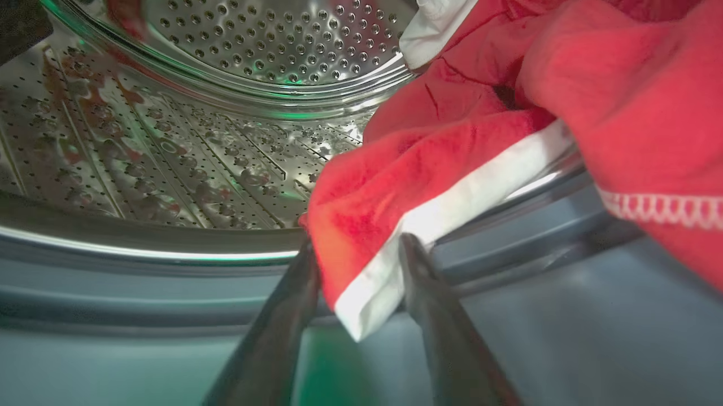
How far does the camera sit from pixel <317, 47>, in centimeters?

The depth is 31 cm.

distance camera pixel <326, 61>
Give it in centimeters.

32 cm or so.

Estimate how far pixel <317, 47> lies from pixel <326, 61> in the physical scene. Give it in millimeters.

Around 18 mm.

